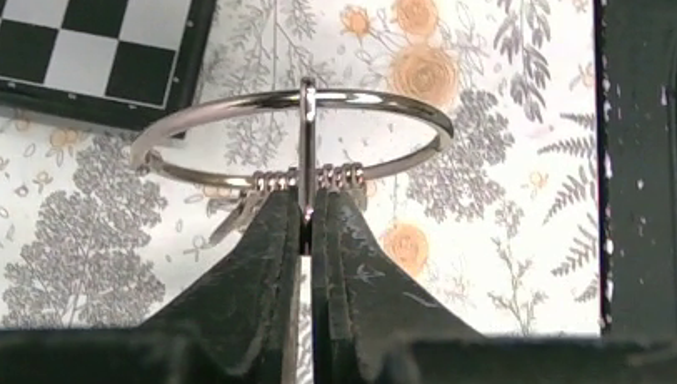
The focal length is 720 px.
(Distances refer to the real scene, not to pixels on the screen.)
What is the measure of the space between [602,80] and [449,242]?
14.3 cm

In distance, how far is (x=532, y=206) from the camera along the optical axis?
0.432 m

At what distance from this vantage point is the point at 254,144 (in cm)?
42.8

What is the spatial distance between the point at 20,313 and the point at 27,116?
4.49 inches

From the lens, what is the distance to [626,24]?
452 mm

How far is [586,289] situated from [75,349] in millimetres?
424

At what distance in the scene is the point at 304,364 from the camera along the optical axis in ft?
0.391

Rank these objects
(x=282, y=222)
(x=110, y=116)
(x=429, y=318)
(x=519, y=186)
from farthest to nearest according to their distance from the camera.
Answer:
(x=519, y=186)
(x=110, y=116)
(x=282, y=222)
(x=429, y=318)

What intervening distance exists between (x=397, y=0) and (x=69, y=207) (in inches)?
9.28

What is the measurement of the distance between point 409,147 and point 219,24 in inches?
5.53

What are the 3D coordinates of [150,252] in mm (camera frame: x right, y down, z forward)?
(-108, 34, 415)

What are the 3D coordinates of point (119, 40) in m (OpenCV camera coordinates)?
(-0.129, -0.089, 0.412)

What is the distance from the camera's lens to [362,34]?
0.443 metres

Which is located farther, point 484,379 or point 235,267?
point 235,267

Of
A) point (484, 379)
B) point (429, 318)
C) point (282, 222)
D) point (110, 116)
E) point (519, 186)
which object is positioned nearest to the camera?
point (484, 379)

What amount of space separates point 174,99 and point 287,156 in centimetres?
7.4

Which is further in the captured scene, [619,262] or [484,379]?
[619,262]

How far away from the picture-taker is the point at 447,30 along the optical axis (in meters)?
0.446

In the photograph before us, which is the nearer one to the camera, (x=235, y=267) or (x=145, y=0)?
(x=235, y=267)

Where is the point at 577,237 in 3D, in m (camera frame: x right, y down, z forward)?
(0.141, 0.026, 0.431)

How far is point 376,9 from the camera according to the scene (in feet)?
1.463

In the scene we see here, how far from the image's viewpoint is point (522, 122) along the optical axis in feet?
1.443

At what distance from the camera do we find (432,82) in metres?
0.440
